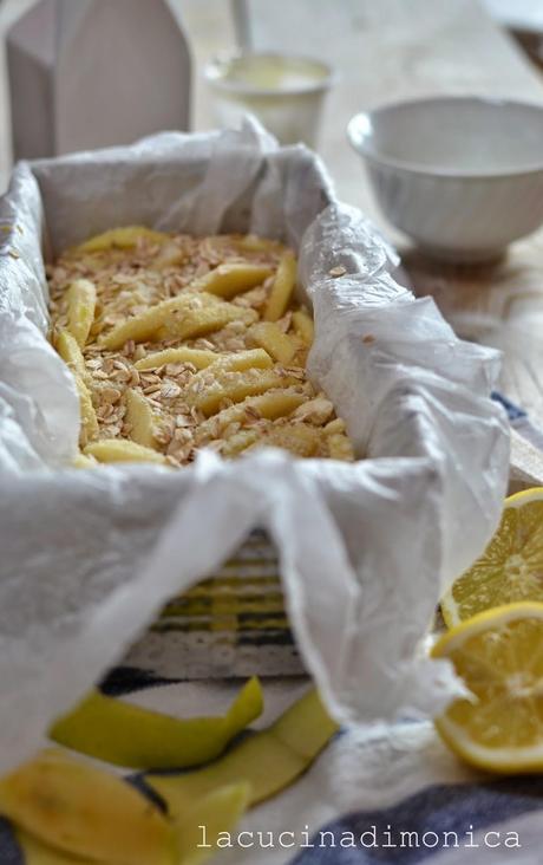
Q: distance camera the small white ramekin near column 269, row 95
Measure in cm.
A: 101.0
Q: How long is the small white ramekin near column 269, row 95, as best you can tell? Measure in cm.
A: 6.8
